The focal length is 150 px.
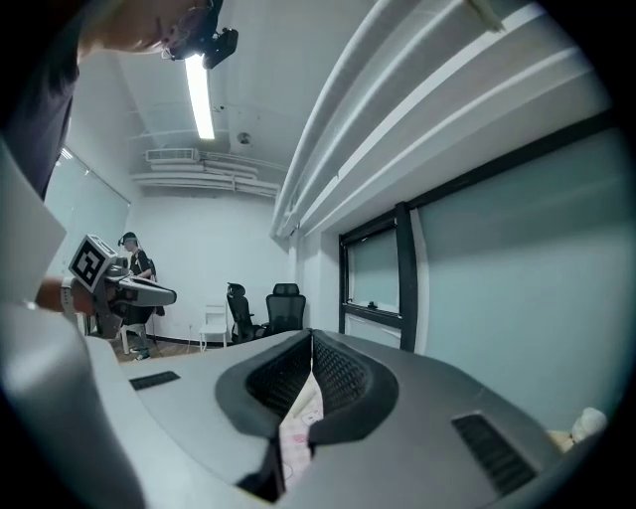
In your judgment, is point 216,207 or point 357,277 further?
point 216,207

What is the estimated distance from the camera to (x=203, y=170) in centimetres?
180.4

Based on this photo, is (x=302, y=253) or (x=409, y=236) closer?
(x=409, y=236)

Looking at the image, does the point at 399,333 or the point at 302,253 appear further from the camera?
the point at 302,253

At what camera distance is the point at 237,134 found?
5.518ft

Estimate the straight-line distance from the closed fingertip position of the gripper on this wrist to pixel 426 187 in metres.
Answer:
1.124

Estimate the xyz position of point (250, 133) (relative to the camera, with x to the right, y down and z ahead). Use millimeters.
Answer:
(-982, -1804, 1756)

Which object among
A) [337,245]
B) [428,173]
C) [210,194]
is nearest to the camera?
[428,173]

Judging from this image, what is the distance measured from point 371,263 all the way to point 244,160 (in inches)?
96.70

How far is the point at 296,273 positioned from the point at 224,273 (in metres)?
1.211

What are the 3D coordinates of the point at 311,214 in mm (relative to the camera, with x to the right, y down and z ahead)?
(-71, -515, 1837)

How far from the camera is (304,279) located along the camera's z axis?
2269 mm

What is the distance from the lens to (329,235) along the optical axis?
1.835 m

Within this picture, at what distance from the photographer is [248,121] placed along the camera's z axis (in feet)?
5.107

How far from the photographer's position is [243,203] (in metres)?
2.504

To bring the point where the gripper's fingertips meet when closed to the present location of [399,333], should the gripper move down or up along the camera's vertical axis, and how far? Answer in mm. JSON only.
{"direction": "down", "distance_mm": 560}

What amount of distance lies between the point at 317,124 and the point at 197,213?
2578mm

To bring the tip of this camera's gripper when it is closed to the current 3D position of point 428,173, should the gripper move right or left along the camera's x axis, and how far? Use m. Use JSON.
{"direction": "right", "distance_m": 0.634}

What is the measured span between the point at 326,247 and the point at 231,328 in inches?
79.65

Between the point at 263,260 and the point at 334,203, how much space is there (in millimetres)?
1630

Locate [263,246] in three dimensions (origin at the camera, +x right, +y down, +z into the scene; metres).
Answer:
(-0.938, -0.163, 2.550)

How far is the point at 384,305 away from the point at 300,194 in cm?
211.5

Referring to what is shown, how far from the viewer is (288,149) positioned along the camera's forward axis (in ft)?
7.051

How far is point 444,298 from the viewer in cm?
77.0

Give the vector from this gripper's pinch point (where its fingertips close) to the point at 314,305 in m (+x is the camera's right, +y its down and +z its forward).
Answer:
(-0.026, 0.571, 1.694)

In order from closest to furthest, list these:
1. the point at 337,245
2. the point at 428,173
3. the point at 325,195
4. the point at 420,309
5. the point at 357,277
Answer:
the point at 428,173 → the point at 420,309 → the point at 325,195 → the point at 357,277 → the point at 337,245

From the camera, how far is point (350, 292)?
67.54 inches
